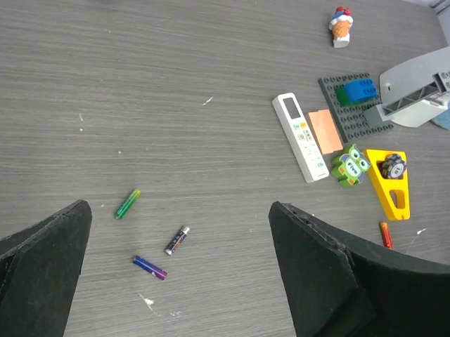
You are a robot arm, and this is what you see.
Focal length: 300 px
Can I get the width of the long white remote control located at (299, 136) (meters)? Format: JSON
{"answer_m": 0.038}
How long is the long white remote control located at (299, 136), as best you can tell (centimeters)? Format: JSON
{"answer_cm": 14.9}
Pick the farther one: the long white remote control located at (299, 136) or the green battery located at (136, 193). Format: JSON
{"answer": "long white remote control"}
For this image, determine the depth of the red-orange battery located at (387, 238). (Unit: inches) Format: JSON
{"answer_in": 19.6}
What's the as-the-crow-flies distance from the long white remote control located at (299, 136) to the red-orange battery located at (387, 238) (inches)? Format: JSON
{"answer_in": 8.9}
